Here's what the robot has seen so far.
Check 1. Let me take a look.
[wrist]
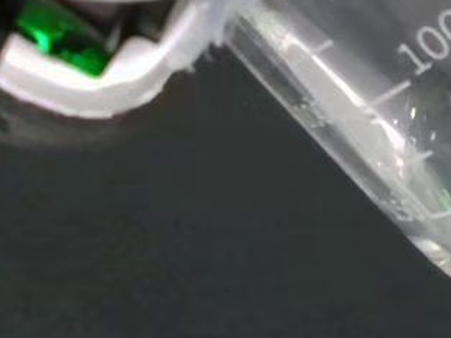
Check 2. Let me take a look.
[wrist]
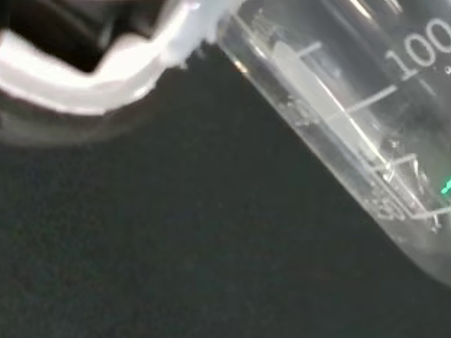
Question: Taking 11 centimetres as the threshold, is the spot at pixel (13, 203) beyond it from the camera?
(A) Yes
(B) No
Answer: (A)

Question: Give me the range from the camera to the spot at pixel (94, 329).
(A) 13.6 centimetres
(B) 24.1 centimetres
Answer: (B)

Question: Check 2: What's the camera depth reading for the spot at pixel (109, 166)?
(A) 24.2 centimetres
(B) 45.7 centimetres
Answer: (A)

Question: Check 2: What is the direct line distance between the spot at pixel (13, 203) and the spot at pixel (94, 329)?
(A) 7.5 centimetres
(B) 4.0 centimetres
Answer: (B)

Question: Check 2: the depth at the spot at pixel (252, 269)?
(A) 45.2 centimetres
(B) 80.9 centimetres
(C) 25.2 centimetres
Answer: (C)

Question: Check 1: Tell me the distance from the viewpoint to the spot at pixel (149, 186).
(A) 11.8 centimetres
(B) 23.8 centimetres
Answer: (B)

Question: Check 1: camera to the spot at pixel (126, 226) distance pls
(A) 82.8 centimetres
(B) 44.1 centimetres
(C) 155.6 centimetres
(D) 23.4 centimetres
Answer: (D)

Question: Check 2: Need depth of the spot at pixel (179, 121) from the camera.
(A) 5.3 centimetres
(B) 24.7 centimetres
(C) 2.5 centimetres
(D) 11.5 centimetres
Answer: (B)

